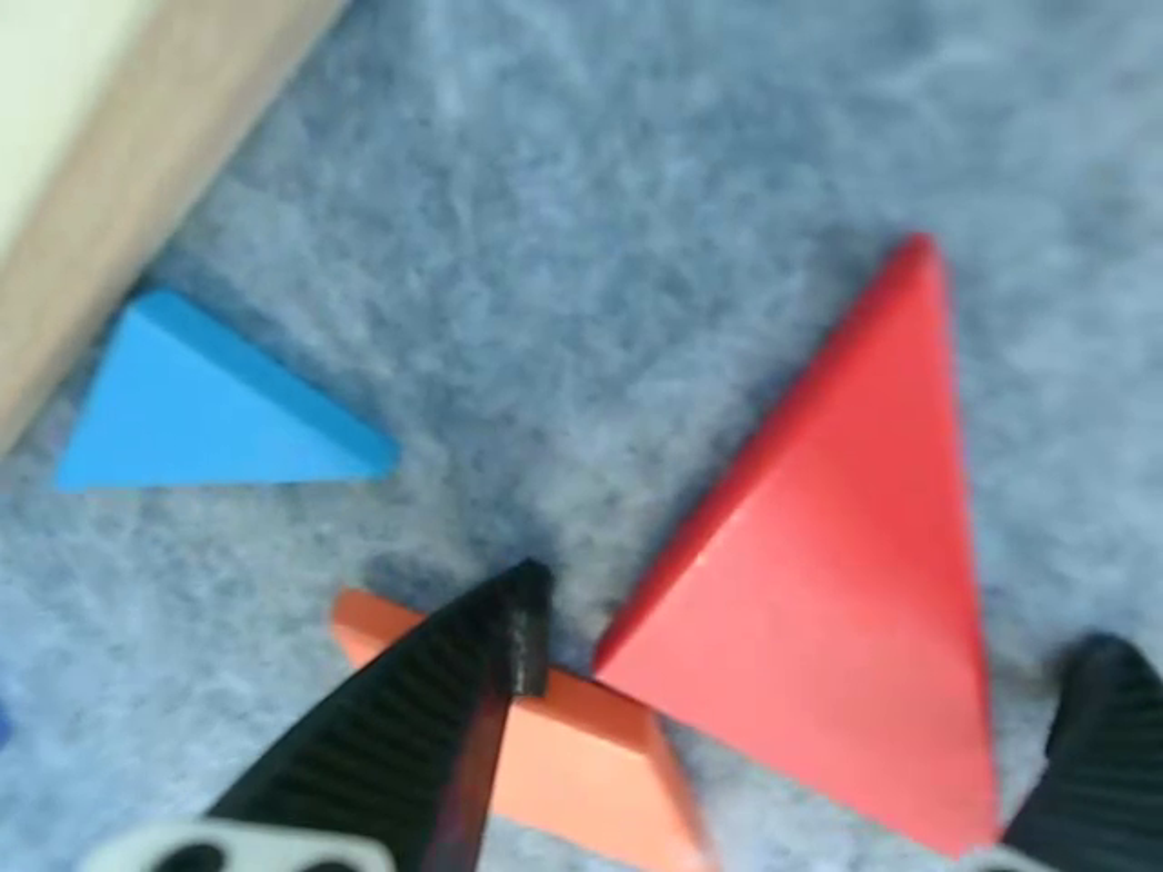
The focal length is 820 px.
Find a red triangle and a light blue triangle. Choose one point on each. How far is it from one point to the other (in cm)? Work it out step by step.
Red triangle: pixel (802, 625), depth ≈ 9.9 cm
Light blue triangle: pixel (188, 407), depth ≈ 9.6 cm
Offset in the image plane ≈ 7.7 cm
Depth offset = 9.9 - 9.6 = 0.3 cm
Total distance = sqrt(offset in the image plane^2 + depth offset^2) = sqrt(7.7^2 + 0.3^2) = 7.7 cm
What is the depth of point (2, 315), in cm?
9.4
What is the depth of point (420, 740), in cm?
8.7
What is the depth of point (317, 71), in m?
0.082
